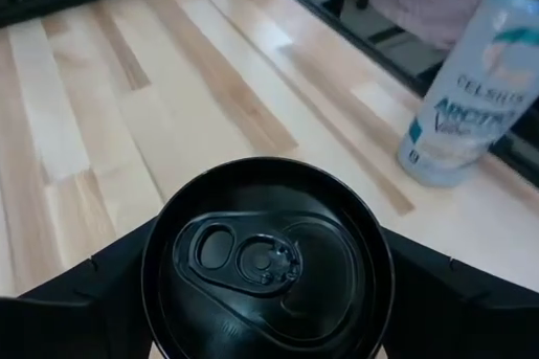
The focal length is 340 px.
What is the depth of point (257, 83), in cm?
38.9
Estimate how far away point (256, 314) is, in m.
0.076
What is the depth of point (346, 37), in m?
0.435
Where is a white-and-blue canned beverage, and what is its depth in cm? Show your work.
Position in the image: (500, 69)
Edge pixels: (448, 57), (528, 106)
Size in the image = sqrt((528 - 448)^2 + (106 - 57)^2) = 94 px
True size: about 5.6 cm
Depth = focal length * true size / size in the image = 340 * 5.6 / 94 = 20.3 cm
